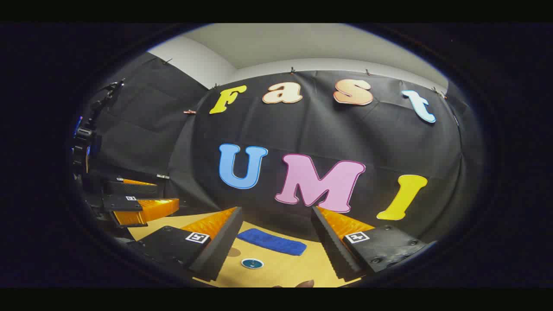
I'd like the distance from the camera to the spot at pixel (240, 193). 792 mm
Checking: how far is the spot at pixel (354, 179) from my camera right now? 575 mm
The cloth at (272, 241) or the spot at pixel (208, 79), which one's closer? the cloth at (272, 241)
distance from camera to the spot at pixel (328, 185)? 617 mm
